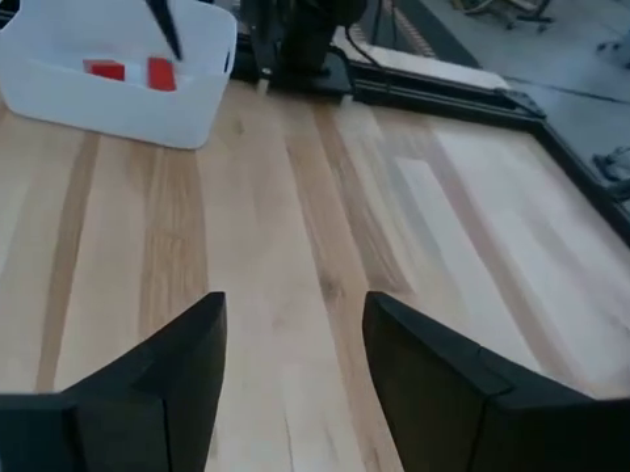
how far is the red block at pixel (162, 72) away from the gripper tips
Roughly 0.386 m
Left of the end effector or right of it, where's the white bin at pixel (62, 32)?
Left
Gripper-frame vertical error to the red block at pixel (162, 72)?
Up 0.062 m
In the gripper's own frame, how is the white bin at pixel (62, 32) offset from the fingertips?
Left 0.204 m, then up 0.100 m, then forward 0.368 m
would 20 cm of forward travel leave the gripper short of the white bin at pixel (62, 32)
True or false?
True
